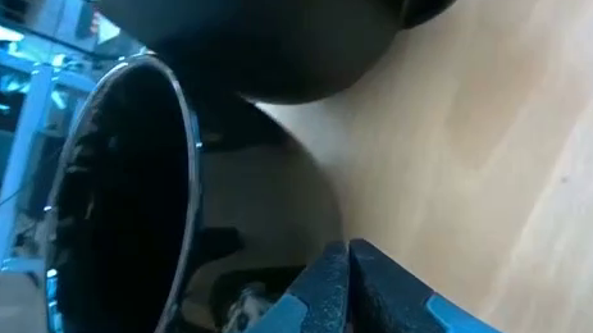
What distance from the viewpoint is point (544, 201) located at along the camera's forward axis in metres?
0.128

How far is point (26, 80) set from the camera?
2338 millimetres

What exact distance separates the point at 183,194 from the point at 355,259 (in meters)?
0.126

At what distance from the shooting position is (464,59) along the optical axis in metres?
0.157

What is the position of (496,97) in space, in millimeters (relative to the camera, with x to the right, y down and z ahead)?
(71, -24, 146)

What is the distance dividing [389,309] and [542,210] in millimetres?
87

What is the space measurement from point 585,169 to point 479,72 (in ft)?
0.165

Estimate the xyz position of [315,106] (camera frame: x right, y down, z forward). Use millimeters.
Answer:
(10, -29, 205)

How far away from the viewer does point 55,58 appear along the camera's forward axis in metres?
2.593

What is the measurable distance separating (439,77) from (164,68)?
4.02 inches

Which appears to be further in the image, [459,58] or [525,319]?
[459,58]

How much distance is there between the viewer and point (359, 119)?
18.5 centimetres

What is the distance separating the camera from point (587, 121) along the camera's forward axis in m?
0.125

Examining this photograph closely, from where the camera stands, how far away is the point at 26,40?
2.499 m

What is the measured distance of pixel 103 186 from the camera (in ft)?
0.590

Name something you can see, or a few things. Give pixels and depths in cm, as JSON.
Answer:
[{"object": "black-inside mug", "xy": [123, 205], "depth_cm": 18.5}]

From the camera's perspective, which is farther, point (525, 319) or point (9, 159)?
point (9, 159)

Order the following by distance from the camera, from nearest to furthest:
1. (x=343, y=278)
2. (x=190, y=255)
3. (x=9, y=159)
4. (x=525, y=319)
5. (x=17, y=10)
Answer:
(x=343, y=278) → (x=190, y=255) → (x=525, y=319) → (x=9, y=159) → (x=17, y=10)
